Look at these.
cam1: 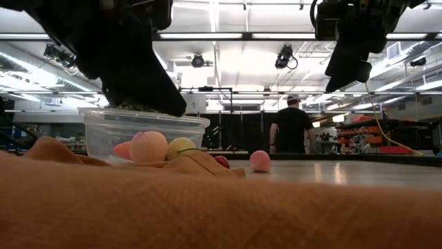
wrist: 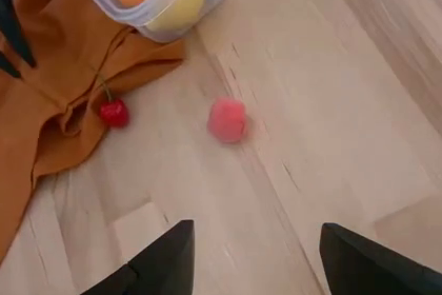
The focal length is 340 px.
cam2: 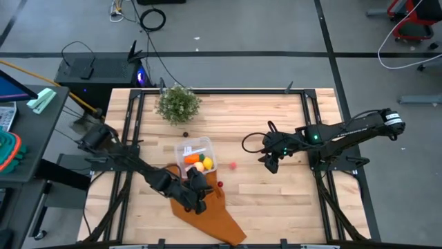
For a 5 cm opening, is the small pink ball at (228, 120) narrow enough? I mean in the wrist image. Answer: yes
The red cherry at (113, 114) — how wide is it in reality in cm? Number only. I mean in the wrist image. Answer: 2.4
